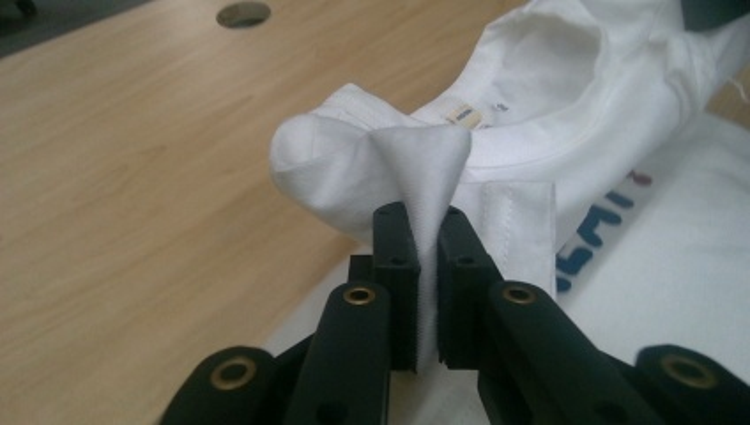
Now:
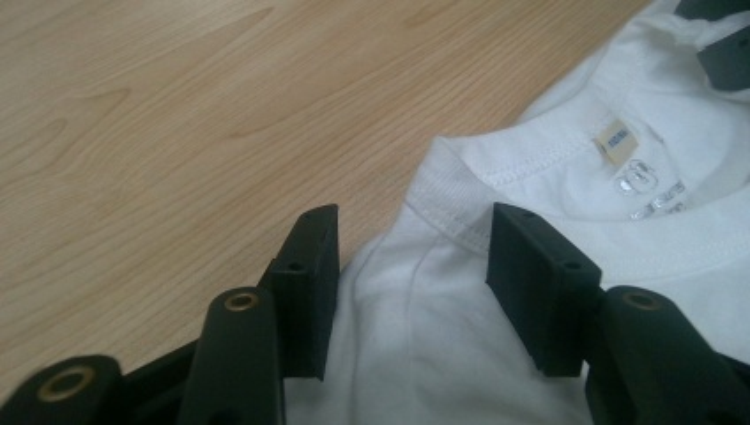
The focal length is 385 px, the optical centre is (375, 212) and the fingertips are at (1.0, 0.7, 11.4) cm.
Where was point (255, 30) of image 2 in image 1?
[243, 109]
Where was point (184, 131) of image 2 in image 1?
[198, 170]
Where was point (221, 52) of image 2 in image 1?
[221, 122]
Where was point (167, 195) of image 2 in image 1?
[187, 205]
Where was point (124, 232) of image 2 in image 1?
[163, 225]
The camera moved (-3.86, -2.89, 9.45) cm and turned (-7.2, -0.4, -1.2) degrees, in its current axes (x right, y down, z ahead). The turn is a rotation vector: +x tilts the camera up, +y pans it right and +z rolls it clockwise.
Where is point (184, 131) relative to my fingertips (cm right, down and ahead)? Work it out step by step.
Match in image 1: (198, 170)
Lens distortion: small, but the parallax is too slight for a reliable depth
Estimated depth ~ 14.4 cm
Right of the camera = (x - centre x) * depth / focal length = (184 - 375) * 14.4 / 385 = -7.1 cm
Down from the camera = (y - centre y) * depth / focal length = (131 - 212) * 14.4 / 385 = -3.0 cm
From the fingertips = (right, down, depth) - fingertips = (-7.1, -3.0, 14.4) - (1.0, 0.7, 11.4) = (-8.1, -3.7, 3.0) cm
Between the fingers? no
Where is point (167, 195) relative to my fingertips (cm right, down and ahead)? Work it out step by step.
Match in image 1: (187, 205)
Lens distortion: small
With the camera's turn undone = (187, 205) rotated by (7.2, 0.4, 1.2) degrees = (189, 152)
Parallax in y = 152 - 195 = -43 px
Pixels from centre = 152 - 212 = -60 px
Depth = (focal length * move down - pixels from centre * move ahead) / parallax = (385 * (-2.89) - (-60) * 9.45) / (-43) = (-1112.65 - (-567)) / (-43) = -545.65 / (-43) = 12.7 cm
Right of the camera = (x - centre x) * depth / focal length = (167 - 375) * 12.7 / 385 = -6.9 cm
Down from the camera = (y - centre y) * depth / focal length = (195 - 212) * 12.7 / 385 = -0.6 cm
From the fingertips = (right, down, depth) - fingertips = (-6.9, -0.6, 12.7) - (1.0, 0.7, 11.4) = (-7.9, -1.3, 1.3) cm
Between the fingers? no
